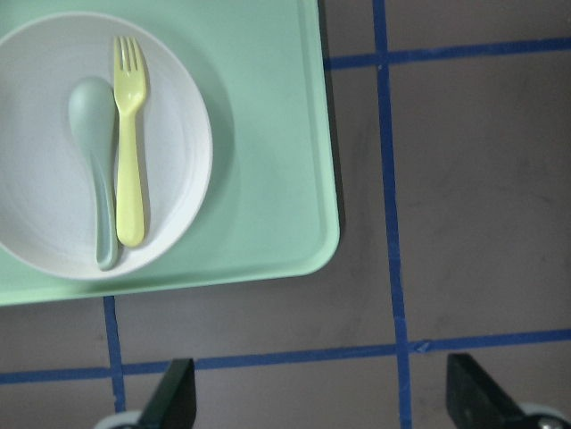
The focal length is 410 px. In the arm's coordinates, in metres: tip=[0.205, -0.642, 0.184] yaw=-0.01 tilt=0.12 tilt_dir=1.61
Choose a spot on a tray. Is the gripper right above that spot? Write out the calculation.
Tray: pixel (266, 223)
Spot straight below the gripper: (305, 289)
Offset right in the picture ≈ -0.031 m
Offset up in the picture ≈ 0.056 m
Picture right, in the arm's axes = (cos(yaw), sin(yaw)) = (cos(-0.01), sin(-0.01)) = (1.000, -0.010)
Picture up, in the arm's axes = (-sin(yaw), cos(yaw)) = (0.010, 1.000)
Move = offset right · picture right + offset up · picture up = -0.031 · (1.000, -0.010) + 0.056 · (0.010, 1.000) = (-0.030, 0.056) m
Goal = tip + move = (0.205, -0.642) + (-0.030, 0.056) = (0.175, -0.586) m
Length of the move = √((-0.030)² + 0.056²) = 0.064 m
Lined up (within 0.02 m)? 0.064 ≥ 0.02, so no
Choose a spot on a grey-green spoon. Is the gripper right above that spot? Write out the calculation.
Grey-green spoon: pixel (92, 102)
Spot straight below the gripper: (305, 289)
Offset right in the picture ≈ -0.162 m
Offset up in the picture ≈ 0.152 m
Picture right, in the arm's axes = (cos(yaw), sin(yaw)) = (cos(-0.01), sin(-0.01)) = (1.000, -0.010)
Picture up, in the arm's axes = (-sin(yaw), cos(yaw)) = (0.010, 1.000)
Move = offset right · picture right + offset up · picture up = -0.162 · (1.000, -0.010) + 0.152 · (0.010, 1.000) = (-0.160, 0.154) m
Goal = tip + move = (0.205, -0.642) + (-0.160, 0.154) = (0.045, -0.488) m
Length of the move = √((-0.160)² + 0.154²) = 0.222 m
Lined up (within 0.02 m)? 0.222 ≥ 0.02, so no
